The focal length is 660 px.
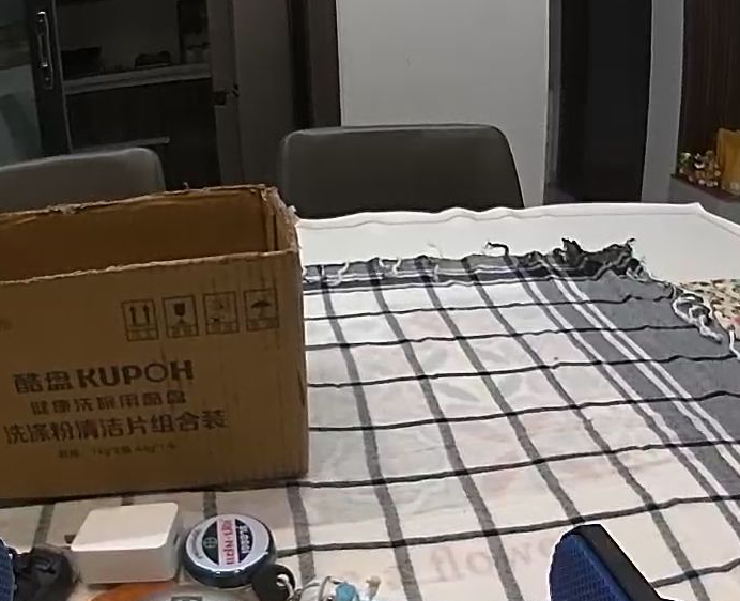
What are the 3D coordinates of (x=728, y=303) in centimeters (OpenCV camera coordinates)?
(40.3, -0.3, 66.1)

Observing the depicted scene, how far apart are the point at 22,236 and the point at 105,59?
346.6 cm

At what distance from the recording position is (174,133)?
11.324ft

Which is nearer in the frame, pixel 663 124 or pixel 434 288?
pixel 434 288

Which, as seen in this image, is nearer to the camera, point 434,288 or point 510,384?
point 510,384

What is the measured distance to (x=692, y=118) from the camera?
2696 millimetres

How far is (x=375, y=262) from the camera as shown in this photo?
2.420 ft

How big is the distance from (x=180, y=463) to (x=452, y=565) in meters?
0.17

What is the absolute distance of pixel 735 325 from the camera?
1.996ft

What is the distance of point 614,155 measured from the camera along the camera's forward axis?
337.2 centimetres

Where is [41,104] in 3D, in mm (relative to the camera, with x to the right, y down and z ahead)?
(-863, -544, 1558)

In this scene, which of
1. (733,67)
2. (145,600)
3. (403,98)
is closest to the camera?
(145,600)

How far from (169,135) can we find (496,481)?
3.43 m

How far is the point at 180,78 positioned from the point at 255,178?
1753 mm

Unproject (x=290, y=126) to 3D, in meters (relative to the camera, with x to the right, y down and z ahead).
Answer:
(-0.223, -0.508, 1.870)

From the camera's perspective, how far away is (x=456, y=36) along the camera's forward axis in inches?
64.77

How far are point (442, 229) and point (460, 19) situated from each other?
3.325 feet

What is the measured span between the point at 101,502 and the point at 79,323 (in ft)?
0.41

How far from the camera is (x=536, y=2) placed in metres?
1.65

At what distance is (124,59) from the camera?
341.4 cm

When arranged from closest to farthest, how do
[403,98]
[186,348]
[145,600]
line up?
[145,600]
[186,348]
[403,98]

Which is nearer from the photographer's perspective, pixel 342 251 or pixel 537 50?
pixel 342 251

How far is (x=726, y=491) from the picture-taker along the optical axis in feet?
1.25
